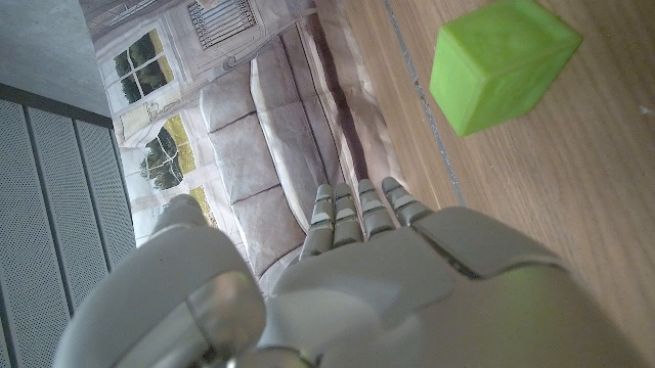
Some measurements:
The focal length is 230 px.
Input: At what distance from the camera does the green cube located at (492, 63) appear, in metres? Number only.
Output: 0.138
